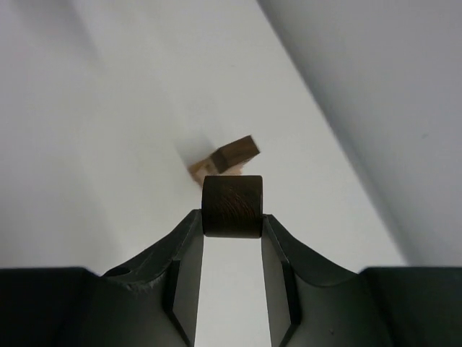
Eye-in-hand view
Input: Switching sharp focus from the dark brown block at column 232, row 206 to the wood block tower, should the focus distance move farther or nearer?
Output: Farther
Input: Suppose the dark brown block at column 232, row 206 and the wood block tower traded spots. Would the dark brown block at column 232, row 206 then be nearer the camera than the wood block tower?
Output: No
